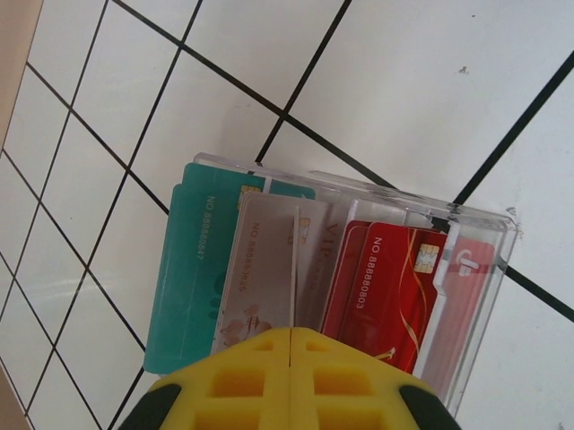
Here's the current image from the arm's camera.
> depth check: the teal card at pixel (193,287) beyond the red card at pixel (386,287)? True or false?
True.
> What's the range from the camera to the point at (75,193) in cm?
30.7
> how far between the teal card at pixel (193,287) and the thin credit card at pixel (294,269)
In cm, please.
5.1
> distance from the red card at pixel (386,287) to the pale card at pixel (265,269) in cm?
4.4
> Please tell me the depth of the thin credit card at pixel (294,269) as seen from the camera. In cm, please.
12.2
